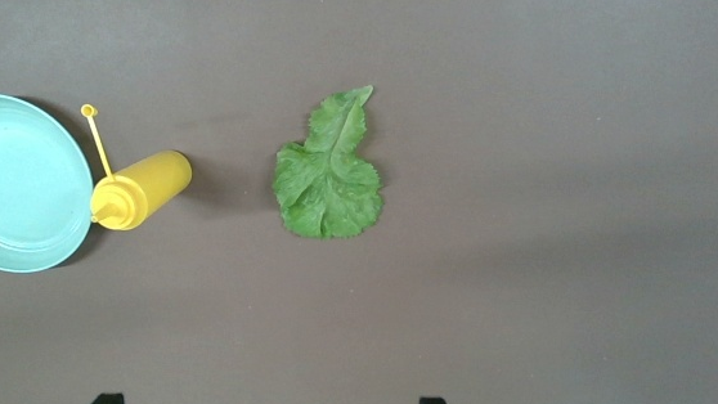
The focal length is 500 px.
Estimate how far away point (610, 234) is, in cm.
53.5
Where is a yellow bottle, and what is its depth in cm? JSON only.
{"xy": [130, 193], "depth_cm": 40.5}
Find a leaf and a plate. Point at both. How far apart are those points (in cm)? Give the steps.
Leaf: at (324, 185), depth ≈ 53.0 cm
Plate: at (4, 176), depth ≈ 55.3 cm
Difference across the image ≈ 35.8 cm
Depth difference = 55.3 - 53.0 = 2.3 cm
Straight-line distance = √(difference across the image² + depth difference²) = √(35.8² + 2.3²) = 35.9 cm
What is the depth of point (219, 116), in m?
0.526
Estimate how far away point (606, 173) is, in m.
0.516
